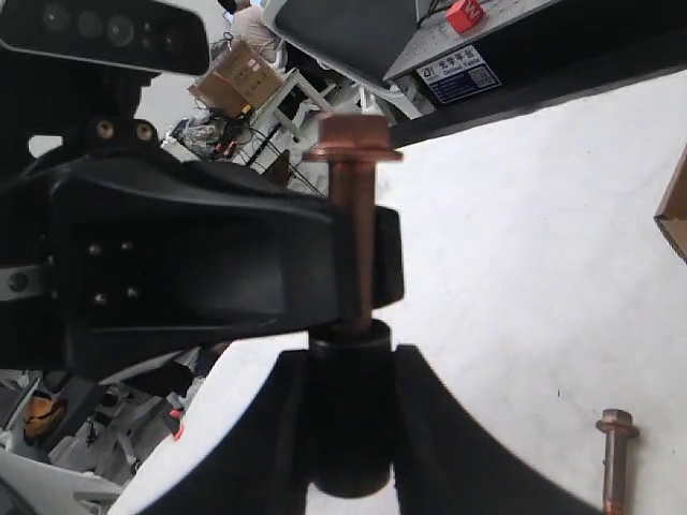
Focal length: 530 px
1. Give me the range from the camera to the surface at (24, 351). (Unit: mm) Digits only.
151
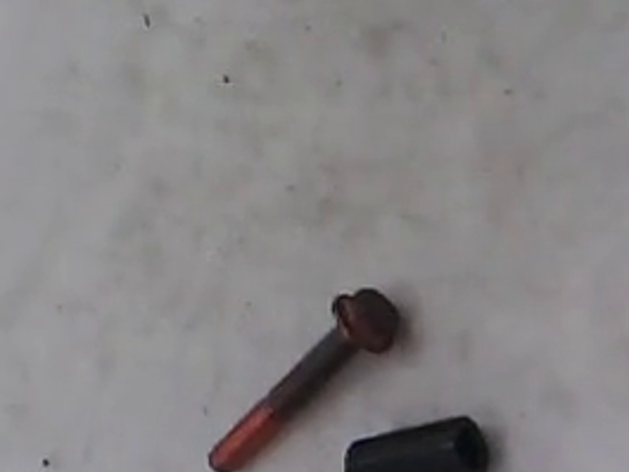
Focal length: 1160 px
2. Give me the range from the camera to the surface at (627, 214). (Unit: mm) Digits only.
262
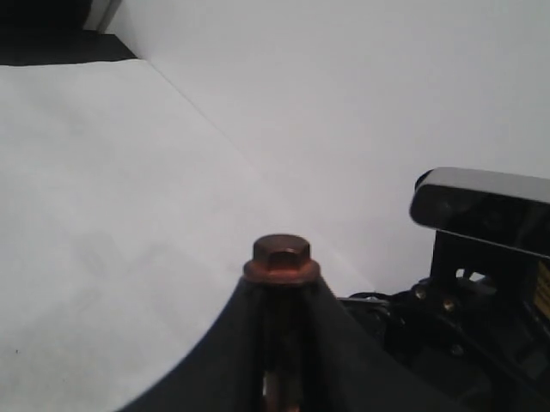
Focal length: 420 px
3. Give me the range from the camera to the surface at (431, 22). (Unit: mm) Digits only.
539
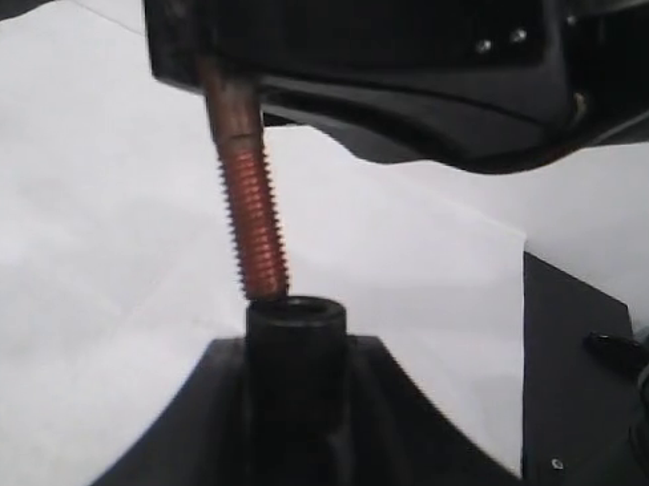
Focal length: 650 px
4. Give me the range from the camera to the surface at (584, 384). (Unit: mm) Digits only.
566
